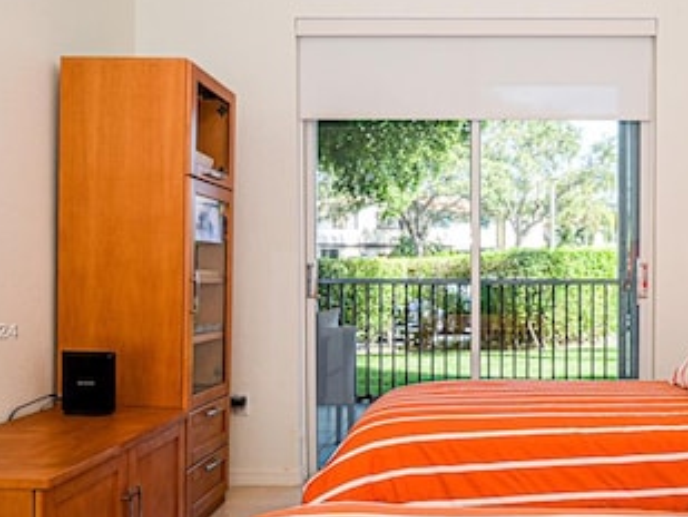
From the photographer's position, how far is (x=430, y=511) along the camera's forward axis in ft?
5.91

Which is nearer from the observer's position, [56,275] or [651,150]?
[56,275]

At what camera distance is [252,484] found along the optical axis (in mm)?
4533

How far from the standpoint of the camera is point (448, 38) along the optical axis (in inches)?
178

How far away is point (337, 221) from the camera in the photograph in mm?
4706

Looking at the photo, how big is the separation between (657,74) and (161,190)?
2.45m

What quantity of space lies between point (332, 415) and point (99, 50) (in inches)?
82.0

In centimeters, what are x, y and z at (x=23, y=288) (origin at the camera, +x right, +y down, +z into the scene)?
(-118, 12, 349)

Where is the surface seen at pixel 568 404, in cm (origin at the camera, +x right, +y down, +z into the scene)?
(76, 49, 296)

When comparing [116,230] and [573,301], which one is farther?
[573,301]

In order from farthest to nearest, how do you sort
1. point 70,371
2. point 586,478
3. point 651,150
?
1. point 651,150
2. point 70,371
3. point 586,478

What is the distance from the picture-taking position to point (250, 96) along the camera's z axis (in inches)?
182

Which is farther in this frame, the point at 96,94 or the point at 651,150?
the point at 651,150

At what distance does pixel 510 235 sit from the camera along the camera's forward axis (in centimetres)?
460

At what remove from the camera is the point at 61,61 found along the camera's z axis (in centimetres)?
379

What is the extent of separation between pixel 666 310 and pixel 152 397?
2.49 metres

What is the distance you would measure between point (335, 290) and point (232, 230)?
0.62 m

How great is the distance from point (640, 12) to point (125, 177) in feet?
8.41

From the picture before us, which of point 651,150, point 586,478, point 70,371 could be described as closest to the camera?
point 586,478

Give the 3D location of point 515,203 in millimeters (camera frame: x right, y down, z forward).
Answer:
(887, -280, 4597)

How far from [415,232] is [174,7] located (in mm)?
1611

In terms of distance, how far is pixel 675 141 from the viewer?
14.3 feet

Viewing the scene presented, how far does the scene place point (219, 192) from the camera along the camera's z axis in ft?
13.6
